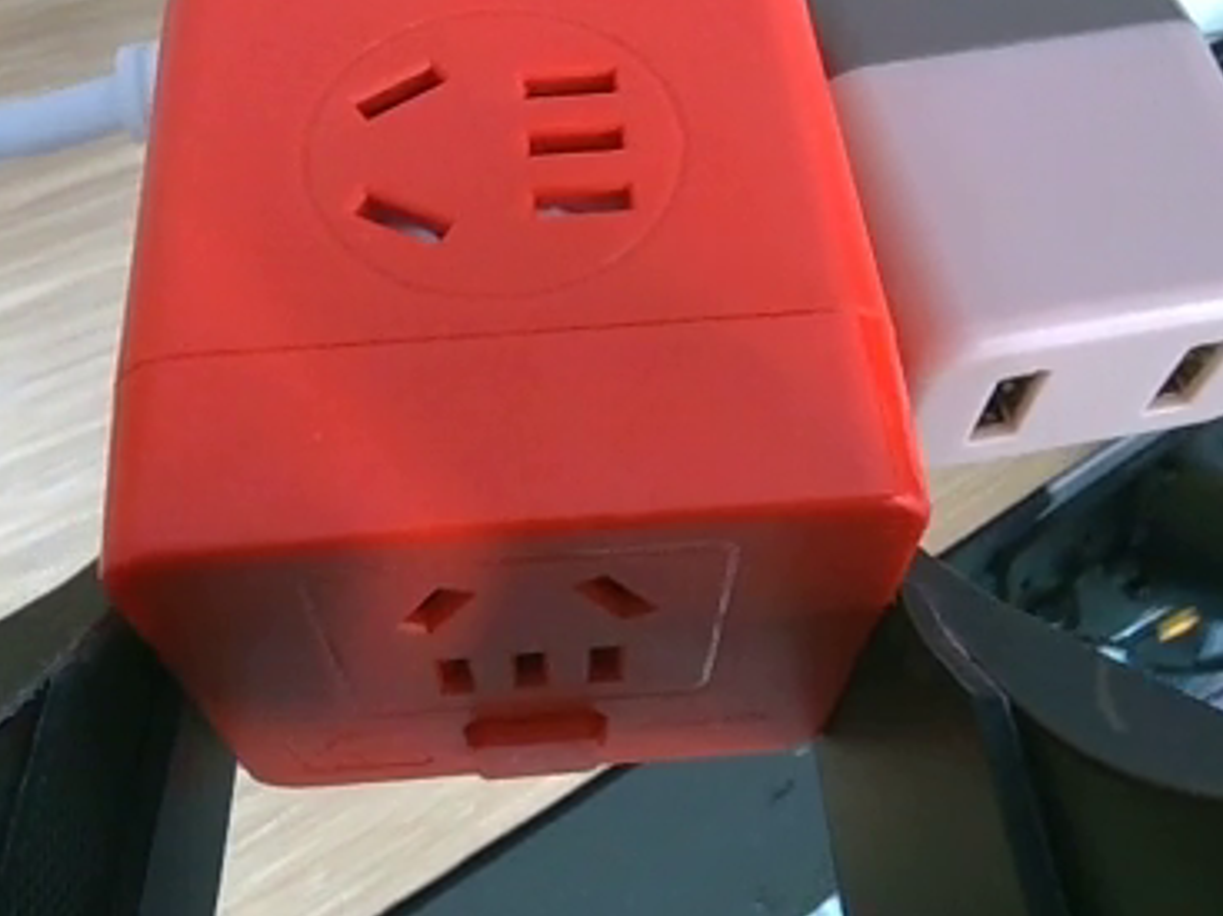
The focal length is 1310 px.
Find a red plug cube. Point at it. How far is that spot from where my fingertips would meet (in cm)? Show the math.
Where the fingertips would meet: at (530, 511), depth ≈ 14.9 cm
Red plug cube: at (514, 467), depth ≈ 9.2 cm
Forward = object depth − fingertip depth = 9.2 − 14.9 = -5.7 cm
Right of the fingertips ≈ 0.0 cm
Down from the fingertips ≈ -1.0 cm
Straight-line distance = √(forward² + right² + down²) = √((-5.7)² + 0.0² + (-1.0)²) = 5.8 cm
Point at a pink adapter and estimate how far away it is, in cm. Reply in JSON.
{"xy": [1094, 244], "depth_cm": 11.5}
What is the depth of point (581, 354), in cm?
9.6
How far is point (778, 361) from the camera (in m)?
0.096
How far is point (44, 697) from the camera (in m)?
0.085
